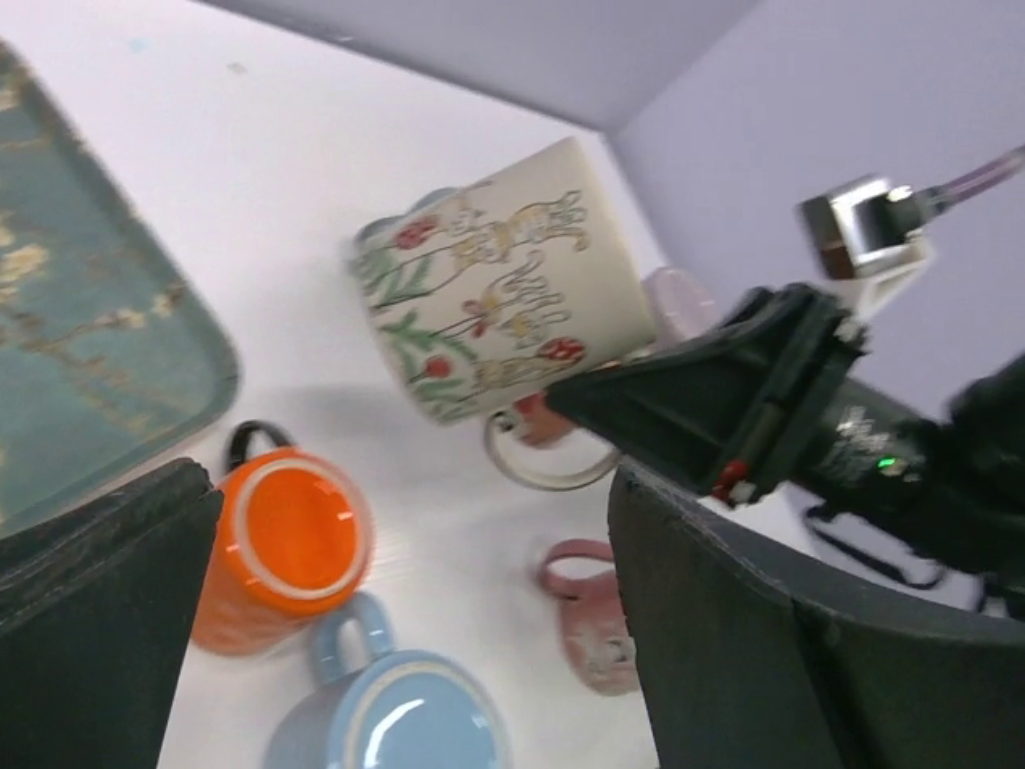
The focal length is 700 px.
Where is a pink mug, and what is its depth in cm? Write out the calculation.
Pixel: (593, 632)
Edge pixels: (568, 540), (606, 693)
Size in pixels = √((606 - 568)² + (693 - 540)²) = 158 px
Actual size ≈ 11.3 cm
Distance from the camera = focal length · actual size / size in pixels = 700 · 11.3 / 158 = 50.1 cm
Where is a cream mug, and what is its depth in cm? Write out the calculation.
Pixel: (503, 299)
Edge pixels: (403, 386), (639, 281)
Size in pixels = √((639 - 403)² + (386 - 281)²) = 258 px
Actual size ≈ 11.1 cm
Distance from the camera = focal length · actual size / size in pixels = 700 · 11.1 / 258 = 30.1 cm
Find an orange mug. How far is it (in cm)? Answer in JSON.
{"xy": [294, 527], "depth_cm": 33.3}
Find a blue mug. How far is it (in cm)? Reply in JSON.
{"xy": [398, 716], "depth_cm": 32.0}
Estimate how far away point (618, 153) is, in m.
1.008
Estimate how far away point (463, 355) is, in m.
0.306
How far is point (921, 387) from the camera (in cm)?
75.0
